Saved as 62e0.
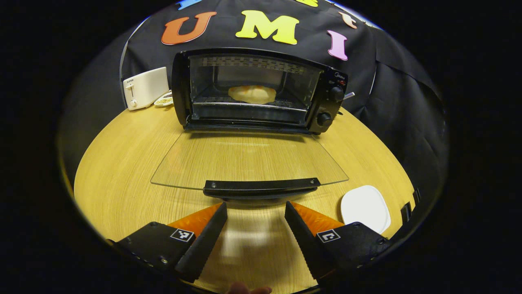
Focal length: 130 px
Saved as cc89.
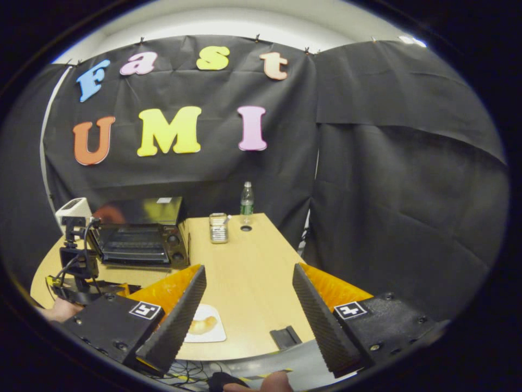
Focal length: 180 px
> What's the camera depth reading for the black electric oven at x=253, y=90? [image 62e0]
The distance between the camera and the black electric oven at x=253, y=90 comes out to 22.2 cm.
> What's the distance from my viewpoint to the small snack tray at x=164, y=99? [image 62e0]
The distance between the camera and the small snack tray at x=164, y=99 comes out to 34.2 cm.
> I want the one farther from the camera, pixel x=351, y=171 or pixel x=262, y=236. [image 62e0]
Of the two, pixel x=351, y=171 and pixel x=262, y=236, the farther is pixel x=351, y=171.
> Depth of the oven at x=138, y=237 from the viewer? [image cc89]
Along the camera's viewing axis, the oven at x=138, y=237 is 50.7 cm out.
